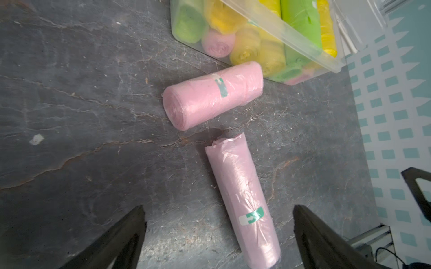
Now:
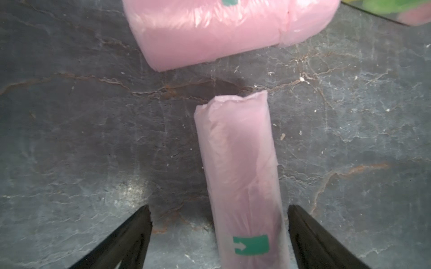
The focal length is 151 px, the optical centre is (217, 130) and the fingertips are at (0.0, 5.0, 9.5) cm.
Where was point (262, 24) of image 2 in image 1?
[235, 101]
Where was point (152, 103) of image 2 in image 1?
[174, 150]
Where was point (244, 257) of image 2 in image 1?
[252, 224]
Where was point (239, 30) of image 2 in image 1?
[227, 105]
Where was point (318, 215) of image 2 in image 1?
[276, 196]
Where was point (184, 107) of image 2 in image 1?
[194, 149]
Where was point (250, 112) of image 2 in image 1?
[240, 145]
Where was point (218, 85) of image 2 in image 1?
[211, 131]
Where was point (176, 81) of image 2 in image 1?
[186, 133]
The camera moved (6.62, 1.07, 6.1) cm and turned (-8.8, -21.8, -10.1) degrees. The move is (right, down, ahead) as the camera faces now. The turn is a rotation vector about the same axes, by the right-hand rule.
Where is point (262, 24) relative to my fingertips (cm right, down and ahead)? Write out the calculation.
In image 1: (235, 101)
Lens distortion: small
With the camera's turn undone = (235, 101) rotated by (8.8, 21.8, 10.1) degrees = (310, 80)
Shift in y = 80 - 24 = 56 px
Pixels from centre = 80 - 130 = -50 px
Depth = (focal length * move down - pixels from centre * move ahead) / shift = (151 * 1.07 - (-50) * 6.1) / 56 = (161.57 - (-305)) / 56 = 466.57 / 56 = 8.3 cm
Right of the camera ≈ 2.5 cm
Down from the camera ≈ -5.5 cm
Offset = (right, down, depth) - fingertips = (2.5, -5.5, 8.3) - (0.0, 5.0, 9.5) = (2.5, -10.5, -1.2) cm
Would the fingertips close on that exact spot? no
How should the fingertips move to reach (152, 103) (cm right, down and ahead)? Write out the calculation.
In image 1: (174, 150)
Lens distortion: small
With the camera's turn undone = (174, 150) rotated by (8.8, 21.8, 10.1) degrees = (232, 124)
Shift in x = 232 - 152 = 80 px
Pixels from centre = 232 - 217 = 15 px
Depth = (focal length * move right - pixels from centre * move ahead) / shift = (151 * 6.62 - 15 * 6.1) / 80 = (999.62 - 91.5) / 80 = 908.12 / 80 = 11.4 cm
Right of the camera = (x - centre x) * depth / focal length = (152 - 217) * 11.4 / 151 = -4.9 cm
Down from the camera = (y - centre y) * depth / focal length = (103 - 130) * 11.4 / 151 = -2.0 cm
Offset = (right, down, depth) - fingertips = (-4.9, -2.0, 11.4) - (0.0, 5.0, 9.5) = (-4.9, -7.0, 1.9) cm
Would the fingertips close on that exact spot? no
